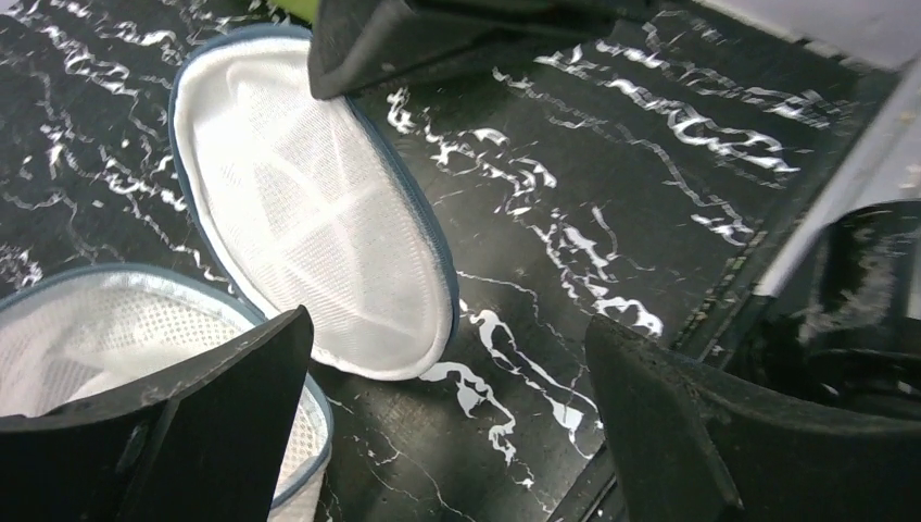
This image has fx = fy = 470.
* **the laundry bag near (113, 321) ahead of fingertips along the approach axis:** 2.4 inches
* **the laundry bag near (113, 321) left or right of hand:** left
